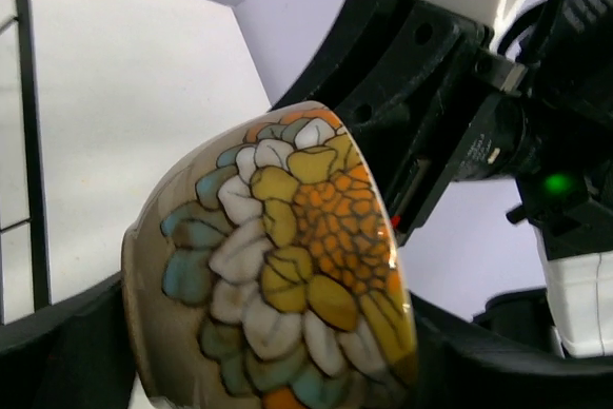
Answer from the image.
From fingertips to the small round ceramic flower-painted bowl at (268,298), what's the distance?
6.2 cm.

